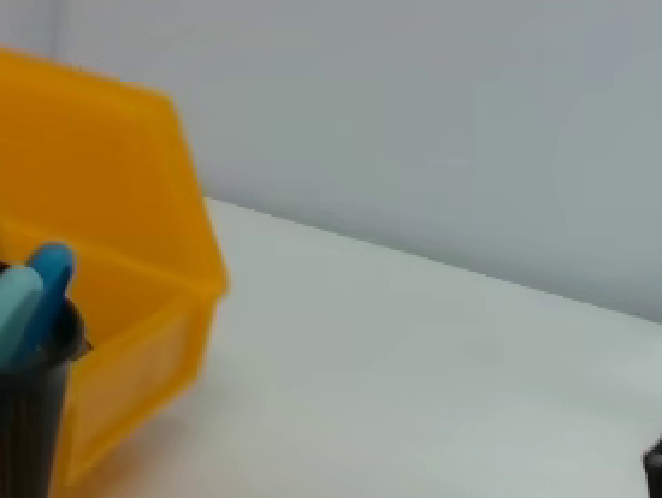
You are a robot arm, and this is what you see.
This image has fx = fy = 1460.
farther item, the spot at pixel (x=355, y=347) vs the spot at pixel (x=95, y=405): the spot at pixel (x=355, y=347)
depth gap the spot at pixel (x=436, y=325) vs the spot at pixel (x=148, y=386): 9.7 in
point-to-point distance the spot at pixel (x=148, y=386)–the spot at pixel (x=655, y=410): 11.2 in
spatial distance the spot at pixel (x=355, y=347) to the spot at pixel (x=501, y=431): 3.6 in
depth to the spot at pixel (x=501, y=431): 23.9 in
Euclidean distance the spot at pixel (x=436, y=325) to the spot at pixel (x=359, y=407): 5.2 in
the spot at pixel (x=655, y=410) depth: 26.4 in
